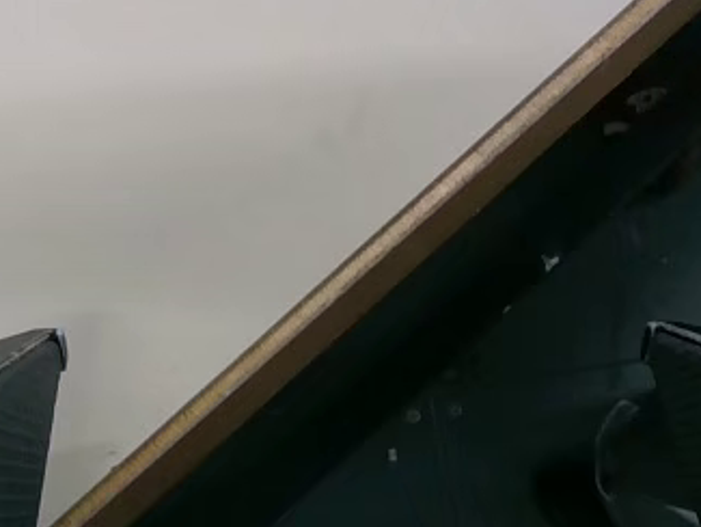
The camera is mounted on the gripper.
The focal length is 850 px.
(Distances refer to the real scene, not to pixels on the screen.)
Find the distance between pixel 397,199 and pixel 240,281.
The actual distance between pixel 397,199 and pixel 240,281 is close to 2.5 centimetres.
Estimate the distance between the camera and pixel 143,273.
Looking through the camera, pixel 143,273 is about 11.6 centimetres away.
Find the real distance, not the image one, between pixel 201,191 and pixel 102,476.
Straight-line distance, pixel 201,191 to pixel 102,476: 4.2 centimetres.
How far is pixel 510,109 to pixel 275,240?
The direct distance between pixel 510,109 and pixel 275,240 works out to 3.9 centimetres.
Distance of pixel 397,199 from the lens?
The distance from the camera to pixel 397,199 is 12.0 centimetres.
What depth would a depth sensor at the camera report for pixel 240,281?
Measured from the camera, pixel 240,281 is 11.5 centimetres away.
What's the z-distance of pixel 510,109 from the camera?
The estimated depth of pixel 510,109 from the camera is 12.5 centimetres.
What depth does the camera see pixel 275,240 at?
The image puts pixel 275,240 at a depth of 11.8 centimetres.
